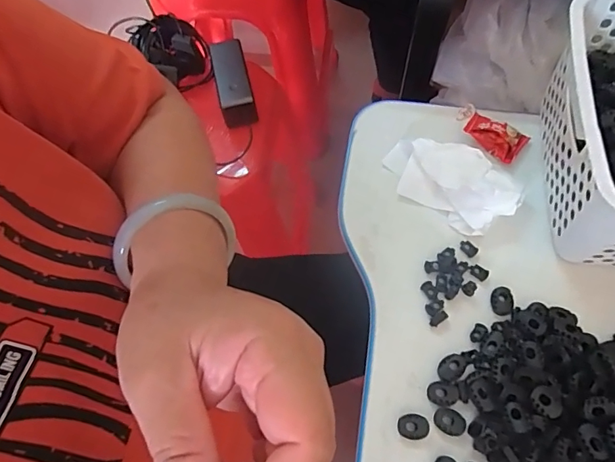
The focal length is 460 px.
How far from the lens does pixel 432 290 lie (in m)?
0.381

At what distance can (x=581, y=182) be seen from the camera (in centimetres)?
33.7

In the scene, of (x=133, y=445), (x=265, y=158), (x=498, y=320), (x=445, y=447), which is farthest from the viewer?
(x=265, y=158)

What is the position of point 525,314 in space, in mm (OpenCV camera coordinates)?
(170, 64, 358)

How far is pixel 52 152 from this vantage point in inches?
9.76

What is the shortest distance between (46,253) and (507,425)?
1.004 feet

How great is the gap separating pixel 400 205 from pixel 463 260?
2.91 inches

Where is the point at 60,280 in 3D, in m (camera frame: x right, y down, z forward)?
(-0.126, 0.025, 0.236)

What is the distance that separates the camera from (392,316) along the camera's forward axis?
0.379m

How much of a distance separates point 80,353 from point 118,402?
41 millimetres

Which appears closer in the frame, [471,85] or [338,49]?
[471,85]

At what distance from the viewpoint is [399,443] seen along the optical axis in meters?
0.337

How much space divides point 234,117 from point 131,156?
1.282 ft

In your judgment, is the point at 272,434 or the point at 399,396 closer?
the point at 272,434

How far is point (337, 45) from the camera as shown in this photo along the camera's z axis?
132.0 cm

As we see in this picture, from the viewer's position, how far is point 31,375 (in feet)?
0.743

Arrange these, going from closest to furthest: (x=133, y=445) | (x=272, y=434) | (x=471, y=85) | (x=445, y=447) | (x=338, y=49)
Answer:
(x=272, y=434)
(x=133, y=445)
(x=445, y=447)
(x=471, y=85)
(x=338, y=49)

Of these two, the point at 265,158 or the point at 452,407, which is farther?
the point at 265,158

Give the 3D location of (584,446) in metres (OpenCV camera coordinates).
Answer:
(0.179, 0.139, 0.299)

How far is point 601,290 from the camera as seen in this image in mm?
374

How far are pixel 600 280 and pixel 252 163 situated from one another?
0.444 metres

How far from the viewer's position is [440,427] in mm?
334
